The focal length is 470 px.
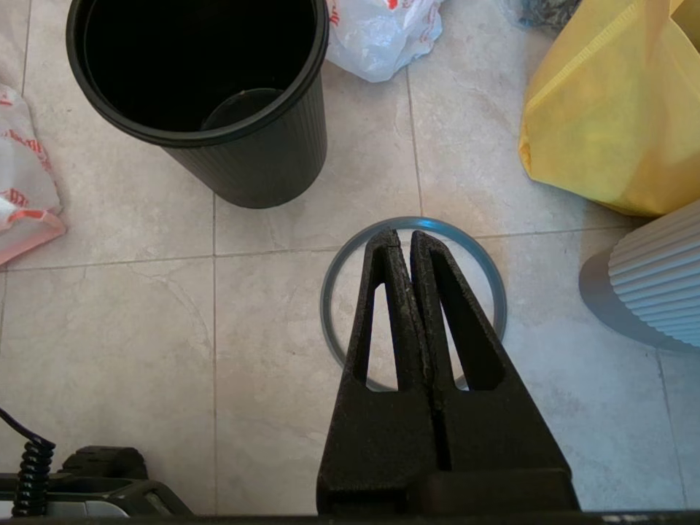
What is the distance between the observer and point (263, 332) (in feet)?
2.164

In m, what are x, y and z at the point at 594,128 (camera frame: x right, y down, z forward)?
(0.293, -0.161, 0.547)

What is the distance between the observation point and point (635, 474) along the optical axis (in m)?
0.592

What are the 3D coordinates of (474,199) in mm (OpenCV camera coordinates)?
(181, -93, 679)

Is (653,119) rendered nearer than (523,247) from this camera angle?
Yes

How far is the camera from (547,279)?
0.650 meters

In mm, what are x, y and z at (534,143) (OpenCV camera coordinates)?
(255, -166, 640)

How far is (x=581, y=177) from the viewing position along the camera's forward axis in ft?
1.924

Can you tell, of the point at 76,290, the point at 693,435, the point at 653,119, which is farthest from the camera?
the point at 76,290

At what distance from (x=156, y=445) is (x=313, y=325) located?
264 mm

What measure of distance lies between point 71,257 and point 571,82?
725 mm

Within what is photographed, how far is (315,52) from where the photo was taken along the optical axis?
44.8 centimetres

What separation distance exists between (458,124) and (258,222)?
333 millimetres

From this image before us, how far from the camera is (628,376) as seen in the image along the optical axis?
61.7 cm

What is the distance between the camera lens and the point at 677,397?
0.608 metres

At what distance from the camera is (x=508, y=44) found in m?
0.722

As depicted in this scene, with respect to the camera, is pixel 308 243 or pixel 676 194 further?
pixel 308 243

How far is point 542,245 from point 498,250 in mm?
64

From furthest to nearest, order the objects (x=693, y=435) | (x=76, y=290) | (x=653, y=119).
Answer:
(x=76, y=290)
(x=693, y=435)
(x=653, y=119)

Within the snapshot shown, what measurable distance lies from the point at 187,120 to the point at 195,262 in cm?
20.2

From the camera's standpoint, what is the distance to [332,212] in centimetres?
68.8

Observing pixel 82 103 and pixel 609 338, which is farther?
pixel 82 103

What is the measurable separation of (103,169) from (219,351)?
1.093 ft
